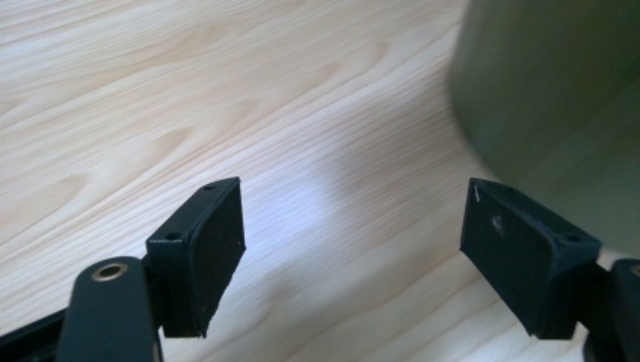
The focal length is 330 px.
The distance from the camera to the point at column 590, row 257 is 2.5 in.
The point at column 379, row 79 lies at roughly 6.9 in from the camera.
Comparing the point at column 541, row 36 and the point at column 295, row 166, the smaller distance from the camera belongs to the point at column 541, row 36.
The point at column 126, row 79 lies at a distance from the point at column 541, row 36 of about 7.3 in.
